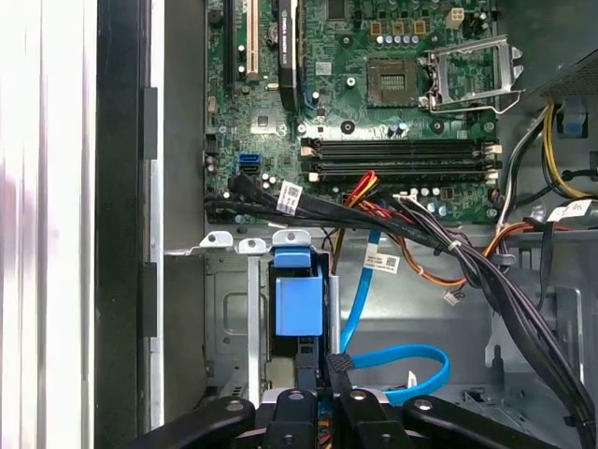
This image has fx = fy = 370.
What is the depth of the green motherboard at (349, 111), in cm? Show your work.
Real size: about 23.7 cm
Endpoints: (206, 111), (491, 111)
Size in the image = 491 - 206 = 285 px
Distance from the camera = focal length * real size / size in the image = 370 * 23.7 / 285 = 30.8 cm
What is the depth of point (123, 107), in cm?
15.6
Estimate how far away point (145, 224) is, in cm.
15.7
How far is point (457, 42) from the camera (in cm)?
31.2
